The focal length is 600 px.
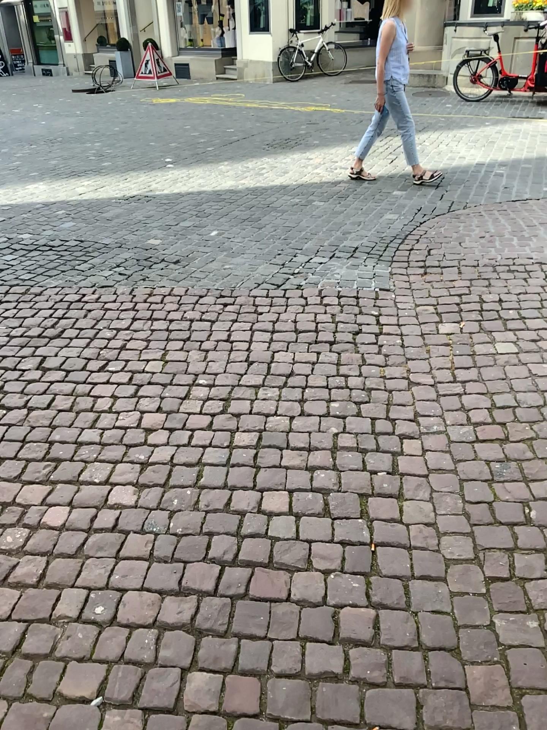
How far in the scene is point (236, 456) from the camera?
2.30 metres

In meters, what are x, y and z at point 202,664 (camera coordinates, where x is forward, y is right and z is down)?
(1.55, -0.18, 0.79)

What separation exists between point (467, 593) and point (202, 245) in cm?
330

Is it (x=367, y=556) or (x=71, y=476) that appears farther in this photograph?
(x=71, y=476)

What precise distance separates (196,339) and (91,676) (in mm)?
1875

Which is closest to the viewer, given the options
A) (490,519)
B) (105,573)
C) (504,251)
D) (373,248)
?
(105,573)

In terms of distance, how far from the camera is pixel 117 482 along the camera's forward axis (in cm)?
219

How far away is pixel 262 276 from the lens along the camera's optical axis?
3920mm

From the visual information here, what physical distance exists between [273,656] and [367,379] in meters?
1.44

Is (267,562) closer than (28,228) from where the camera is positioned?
Yes

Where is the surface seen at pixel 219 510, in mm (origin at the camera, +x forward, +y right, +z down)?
(2049, -180, 521)

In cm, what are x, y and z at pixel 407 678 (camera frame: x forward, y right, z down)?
(150, 34, 80)

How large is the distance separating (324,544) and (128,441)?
0.93 m

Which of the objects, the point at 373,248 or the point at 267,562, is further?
the point at 373,248

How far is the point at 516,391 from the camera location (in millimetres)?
2572

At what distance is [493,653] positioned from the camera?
5.06 ft

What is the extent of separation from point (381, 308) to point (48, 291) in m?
2.09

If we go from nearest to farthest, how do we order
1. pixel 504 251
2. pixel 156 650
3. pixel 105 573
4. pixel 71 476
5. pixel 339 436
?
pixel 156 650, pixel 105 573, pixel 71 476, pixel 339 436, pixel 504 251

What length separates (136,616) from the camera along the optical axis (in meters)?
1.68

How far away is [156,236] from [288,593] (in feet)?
11.3

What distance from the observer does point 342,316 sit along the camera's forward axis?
337 cm

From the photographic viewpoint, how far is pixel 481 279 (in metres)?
3.70

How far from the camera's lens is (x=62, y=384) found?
280cm
